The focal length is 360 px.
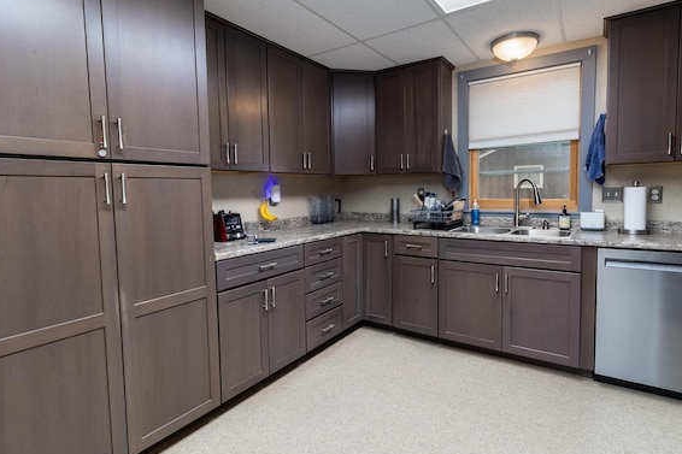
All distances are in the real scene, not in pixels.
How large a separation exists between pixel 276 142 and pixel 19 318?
1.86 metres

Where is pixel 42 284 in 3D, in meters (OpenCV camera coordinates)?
(-1.10, 0.21, 1.38)

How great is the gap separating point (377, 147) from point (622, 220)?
6.71 ft

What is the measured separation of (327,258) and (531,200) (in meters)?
1.80

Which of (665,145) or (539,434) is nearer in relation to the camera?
(539,434)

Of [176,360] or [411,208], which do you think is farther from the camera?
[411,208]

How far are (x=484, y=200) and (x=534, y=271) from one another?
3.19 feet

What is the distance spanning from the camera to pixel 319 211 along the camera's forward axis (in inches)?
141

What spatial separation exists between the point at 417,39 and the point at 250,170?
5.17ft

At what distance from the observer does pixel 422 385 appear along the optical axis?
231cm

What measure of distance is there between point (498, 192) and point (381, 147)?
3.73 ft

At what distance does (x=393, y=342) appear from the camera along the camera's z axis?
2.98 meters

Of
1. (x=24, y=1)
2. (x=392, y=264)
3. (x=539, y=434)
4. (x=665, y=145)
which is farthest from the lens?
(x=392, y=264)

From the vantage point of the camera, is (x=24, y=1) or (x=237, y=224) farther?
(x=237, y=224)

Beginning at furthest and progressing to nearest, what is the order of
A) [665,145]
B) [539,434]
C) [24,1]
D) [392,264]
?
[392,264]
[665,145]
[539,434]
[24,1]

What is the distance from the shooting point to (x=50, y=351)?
1417 mm

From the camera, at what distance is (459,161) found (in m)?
3.23

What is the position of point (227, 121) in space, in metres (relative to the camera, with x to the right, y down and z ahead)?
(-0.75, -0.71, 2.39)

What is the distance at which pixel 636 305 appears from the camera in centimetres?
209

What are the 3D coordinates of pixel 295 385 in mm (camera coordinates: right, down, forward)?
(-289, 1028, 2367)

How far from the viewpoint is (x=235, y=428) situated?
1982 millimetres

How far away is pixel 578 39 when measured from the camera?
2609 millimetres

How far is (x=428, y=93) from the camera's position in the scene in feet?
10.1
